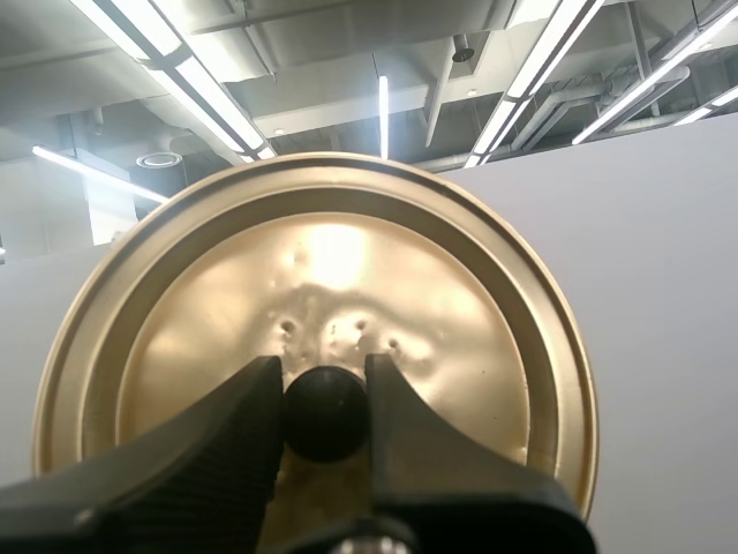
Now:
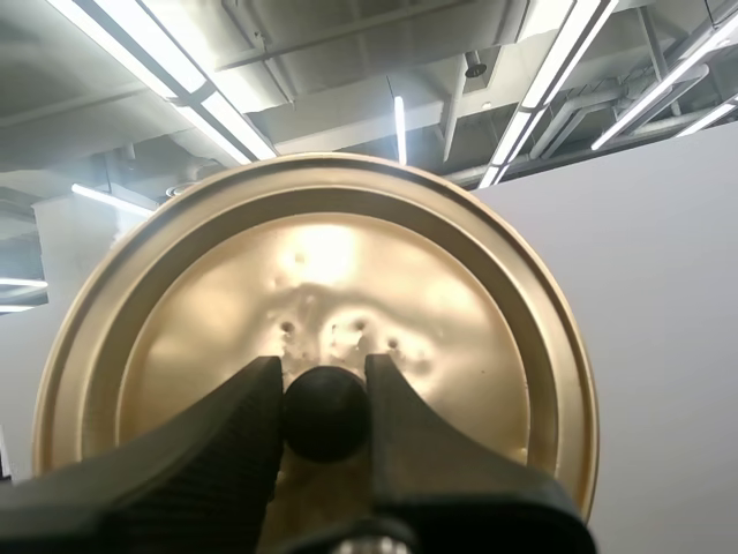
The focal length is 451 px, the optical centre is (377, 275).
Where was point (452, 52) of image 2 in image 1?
[440, 34]
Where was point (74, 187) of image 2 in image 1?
[36, 150]
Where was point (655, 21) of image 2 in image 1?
[642, 18]
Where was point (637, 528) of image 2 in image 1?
[605, 529]
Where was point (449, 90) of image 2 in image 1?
[435, 74]
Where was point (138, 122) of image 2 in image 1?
[108, 84]
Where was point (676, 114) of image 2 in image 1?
[655, 115]
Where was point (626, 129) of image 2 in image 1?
[607, 126]
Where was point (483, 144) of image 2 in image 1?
[466, 132]
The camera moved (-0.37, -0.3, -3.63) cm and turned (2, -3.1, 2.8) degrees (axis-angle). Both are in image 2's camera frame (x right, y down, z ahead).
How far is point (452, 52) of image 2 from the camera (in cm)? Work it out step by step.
Same point in image 1: (440, 34)
Lens distortion: small
Without the rotation = (440, 34) rotated by (-2, 3.1, -2.8) degrees = (452, 49)
Disparity in y = 49 - 52 = -3 px, too small to triangulate
Estimated depth ≈ 240.3 cm
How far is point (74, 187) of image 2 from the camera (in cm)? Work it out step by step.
Same point in image 1: (36, 150)
Lens distortion: small
Without the rotation = (36, 150) rotated by (-2, 3.1, -2.8) degrees = (70, 187)
Disparity in x = 70 - 74 = -4 px, too small to triangulate
Estimated depth ≈ 308.8 cm
